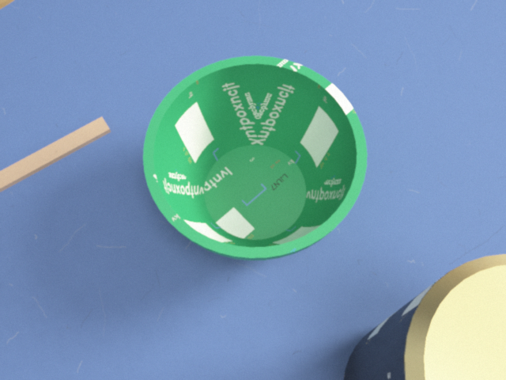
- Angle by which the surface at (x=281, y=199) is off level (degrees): 0
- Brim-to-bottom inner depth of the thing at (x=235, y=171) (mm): 49
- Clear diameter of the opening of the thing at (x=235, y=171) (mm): 90
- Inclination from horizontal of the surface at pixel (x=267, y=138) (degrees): 61
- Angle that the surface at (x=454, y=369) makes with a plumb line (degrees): 90
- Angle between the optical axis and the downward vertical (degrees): 22
